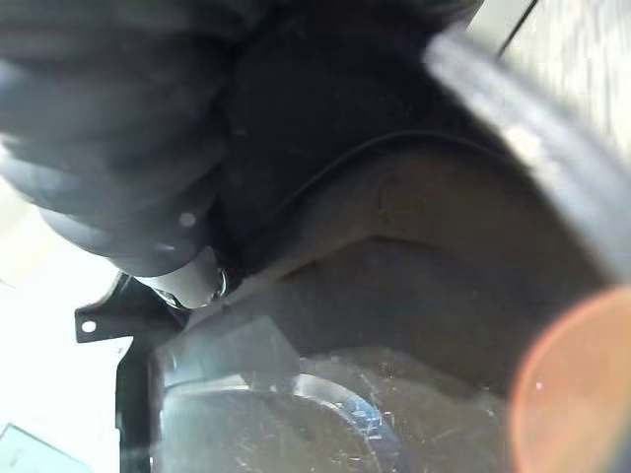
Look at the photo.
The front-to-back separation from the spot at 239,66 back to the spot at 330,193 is 5.1 centimeters.
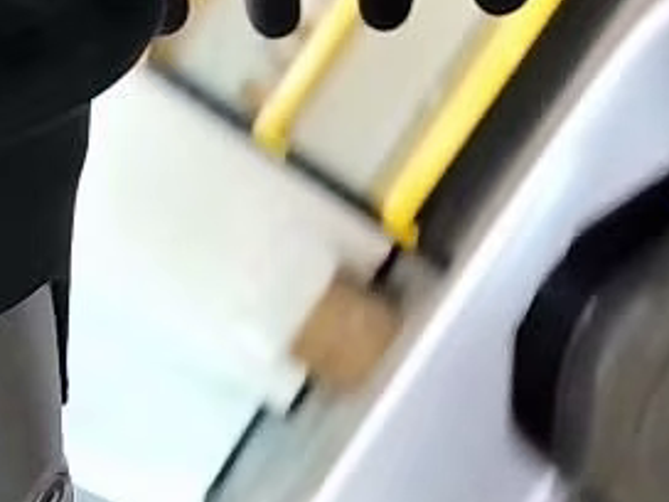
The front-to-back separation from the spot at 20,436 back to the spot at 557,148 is 25.6 centimeters.
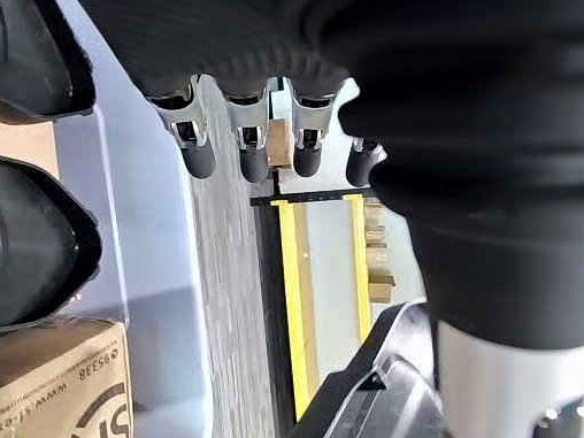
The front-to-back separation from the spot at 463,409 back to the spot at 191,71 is 2.7 centimeters.
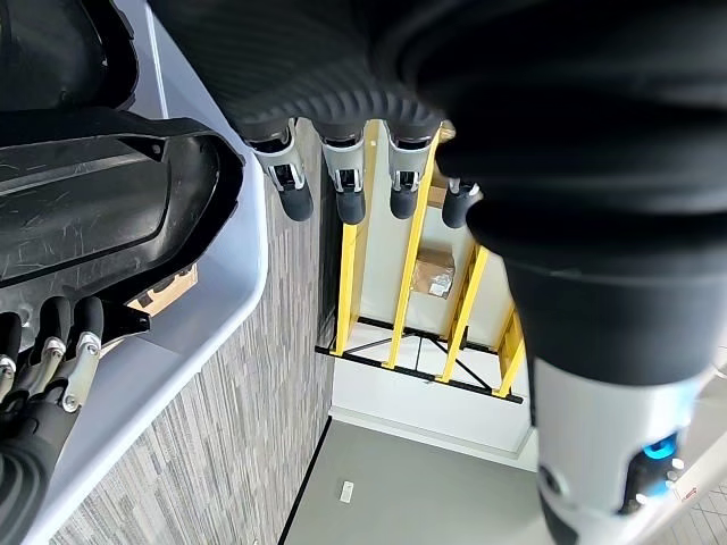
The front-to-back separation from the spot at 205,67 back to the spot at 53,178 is 11.1 centimeters.
